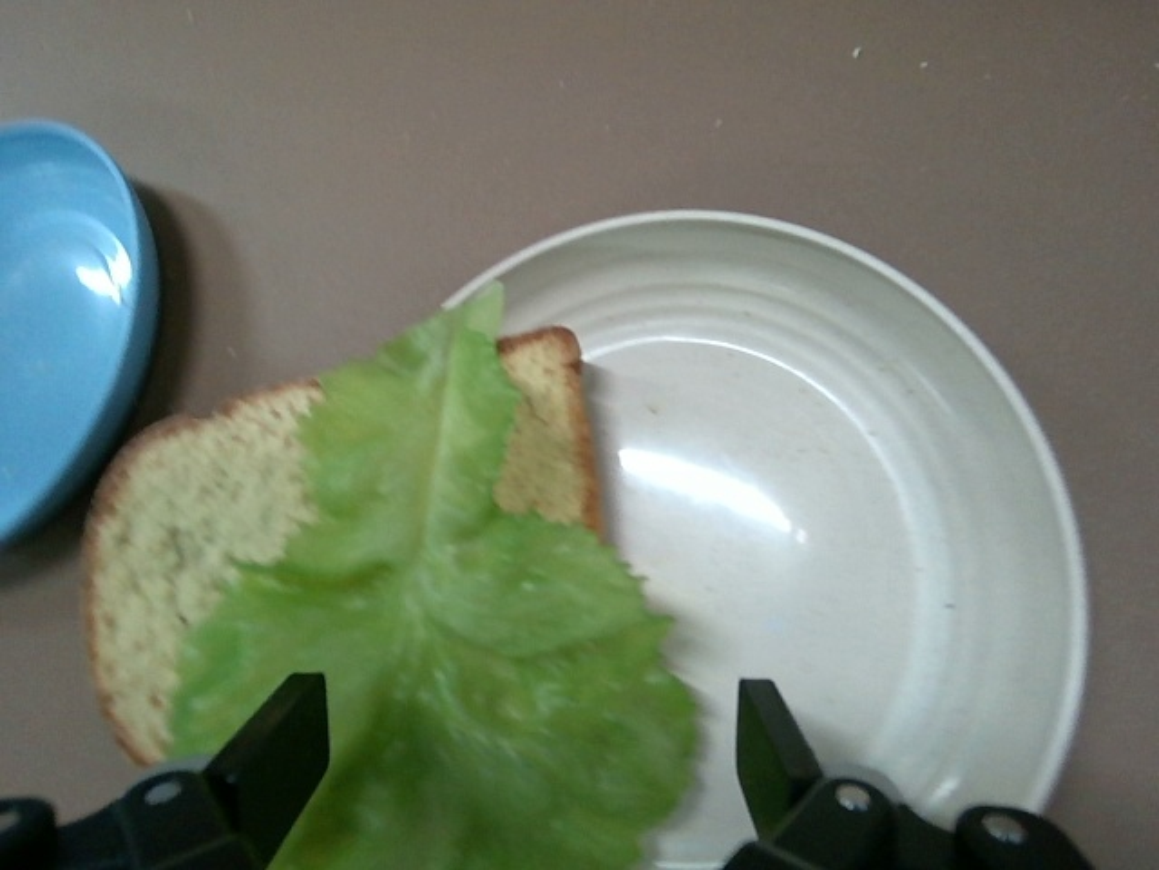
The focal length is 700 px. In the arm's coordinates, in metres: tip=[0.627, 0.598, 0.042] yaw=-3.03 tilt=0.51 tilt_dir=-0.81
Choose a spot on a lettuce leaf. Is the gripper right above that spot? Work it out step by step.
Lettuce leaf: pixel (513, 724)
Where the gripper would land: (547, 691)
Error right in the image ≈ -0.008 m
Error up in the image ≈ -0.008 m
Image right, in the arm's axes = (cos(yaw), sin(yaw)) = (cos(-3.03), sin(-3.03)) = (-0.994, -0.111)
Image up, in the arm's axes = (-sin(yaw), cos(yaw)) = (0.111, -0.994)
Move = error right · image right + error up · image up = -0.008 · (-0.994, -0.111) + (-0.008) · (0.111, -0.994) = (0.007, 0.009) m
New position = tip + move = (0.627, 0.598) + (0.007, 0.009) = (0.634, 0.607) m
Distance to move = √(0.007² + 0.009²) = 0.011 m
Lined up (within 0.02 m)? 0.011 < 0.02, so yes
